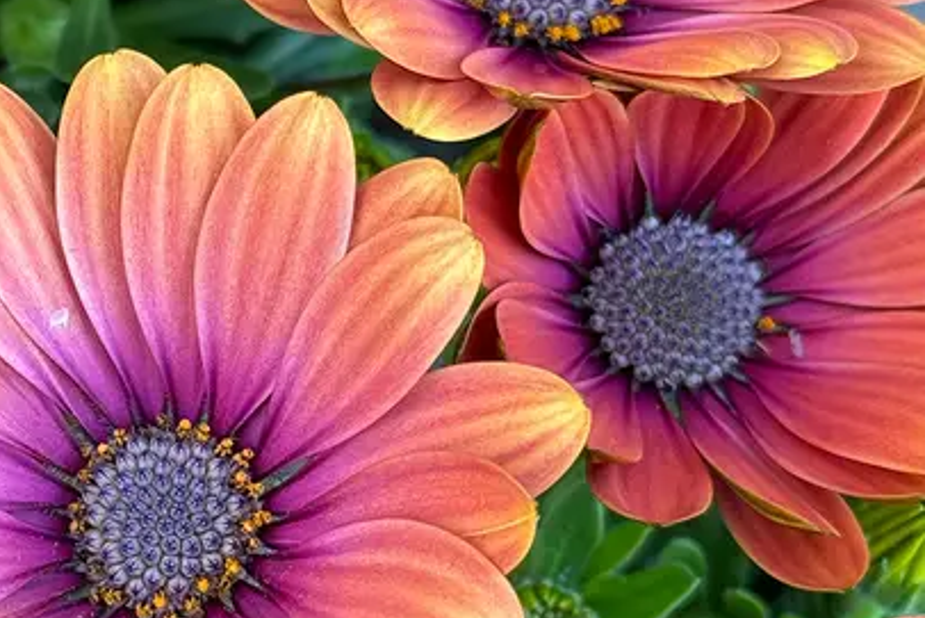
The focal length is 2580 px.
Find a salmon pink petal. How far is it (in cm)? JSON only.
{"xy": [101, 206], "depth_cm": 18.4}
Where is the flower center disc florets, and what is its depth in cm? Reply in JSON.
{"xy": [167, 521], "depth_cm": 19.6}
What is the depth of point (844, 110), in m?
0.191
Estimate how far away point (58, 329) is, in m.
0.189
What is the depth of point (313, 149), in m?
0.177
